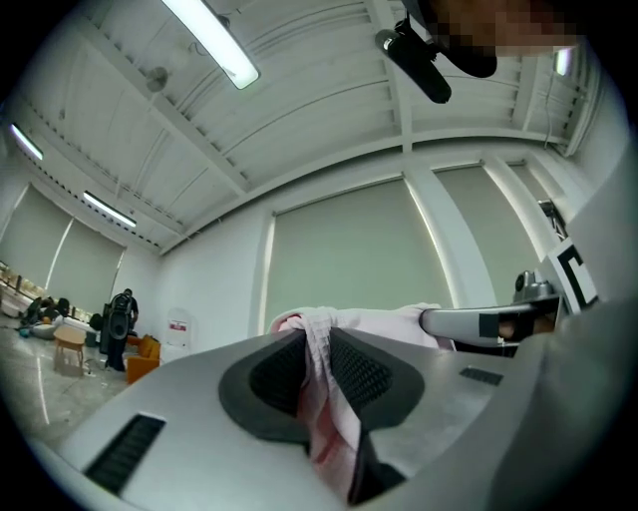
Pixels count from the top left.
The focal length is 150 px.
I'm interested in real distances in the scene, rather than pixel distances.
The Euclidean distance from the point at <264, 262> to the point at <351, 369> measures one hundred sixty centimetres.
Comparing the point at <182, 215> and the point at <362, 188>, the more distant object is the point at <182, 215>.
The scene depth at the point at <366, 295> is one hundred seven centimetres.
Looking at the point at <189, 211> and the point at <264, 262>, what sits nearer the lens is the point at <264, 262>.
Checking the point at <351, 369> against the point at <362, 123>, the farther from the camera turns out to be the point at <362, 123>.
